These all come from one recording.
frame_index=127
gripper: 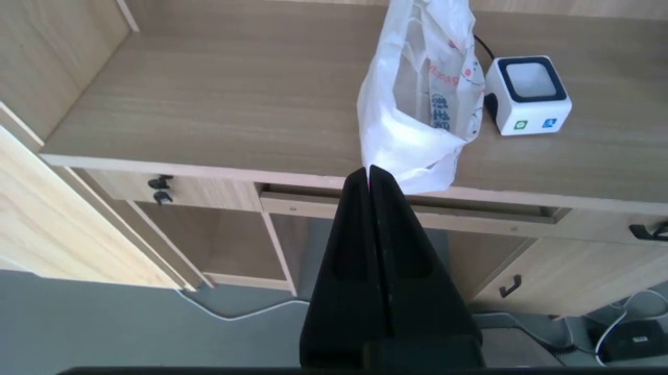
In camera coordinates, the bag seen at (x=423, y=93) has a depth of 577 mm.
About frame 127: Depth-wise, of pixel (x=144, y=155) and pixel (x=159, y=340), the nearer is pixel (x=144, y=155).
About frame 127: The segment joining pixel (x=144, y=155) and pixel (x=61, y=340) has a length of 919 mm.
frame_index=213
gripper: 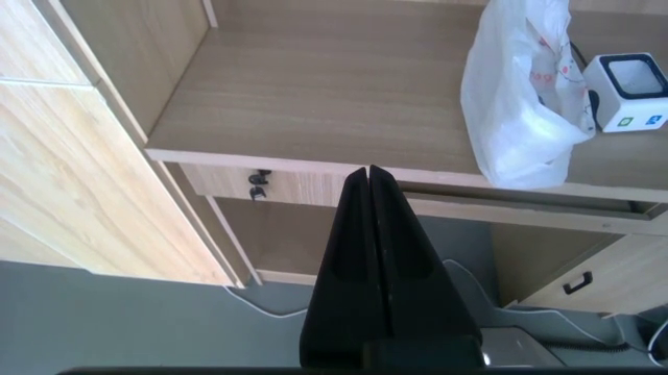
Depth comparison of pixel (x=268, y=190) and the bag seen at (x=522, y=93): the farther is pixel (x=268, y=190).
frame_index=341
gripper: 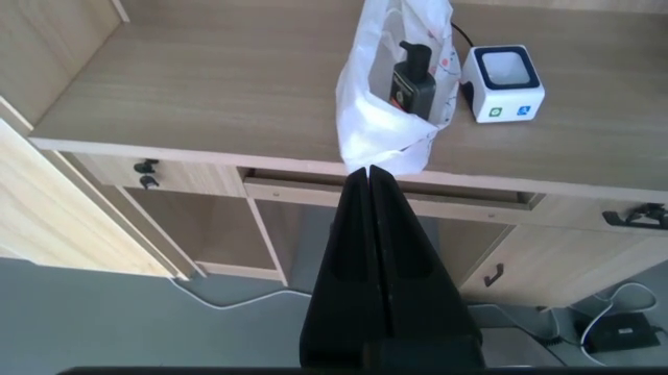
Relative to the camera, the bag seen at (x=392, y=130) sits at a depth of 419 mm.
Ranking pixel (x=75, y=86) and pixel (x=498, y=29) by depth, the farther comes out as pixel (x=498, y=29).
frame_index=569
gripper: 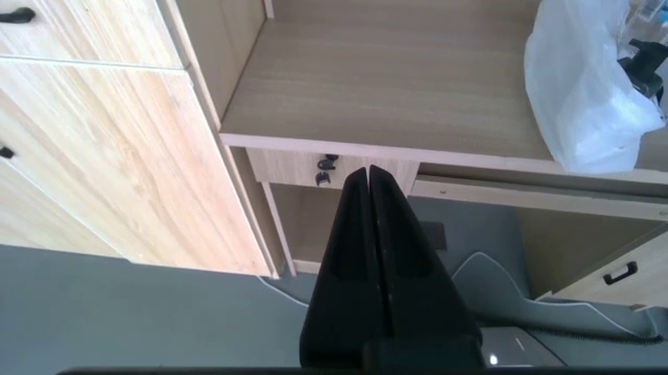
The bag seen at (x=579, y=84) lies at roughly 426 mm from the camera.
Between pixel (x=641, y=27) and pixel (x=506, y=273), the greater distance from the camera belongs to pixel (x=506, y=273).
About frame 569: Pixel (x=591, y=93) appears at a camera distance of 411 mm.
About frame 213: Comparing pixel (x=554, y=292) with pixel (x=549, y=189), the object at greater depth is pixel (x=554, y=292).
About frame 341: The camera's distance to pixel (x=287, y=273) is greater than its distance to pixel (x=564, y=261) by 353 mm.
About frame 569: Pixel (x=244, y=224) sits 770 mm from the camera.
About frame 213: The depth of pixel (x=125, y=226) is 736 mm.
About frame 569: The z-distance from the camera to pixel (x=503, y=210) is 1293 mm.
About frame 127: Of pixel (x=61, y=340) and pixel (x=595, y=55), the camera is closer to pixel (x=595, y=55).
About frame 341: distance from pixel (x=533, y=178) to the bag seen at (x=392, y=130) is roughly 230 mm
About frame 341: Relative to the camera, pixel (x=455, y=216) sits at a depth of 608 mm.
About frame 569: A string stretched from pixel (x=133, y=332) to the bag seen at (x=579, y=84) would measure 1244 mm.
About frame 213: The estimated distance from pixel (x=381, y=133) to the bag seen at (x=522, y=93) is 197 mm.
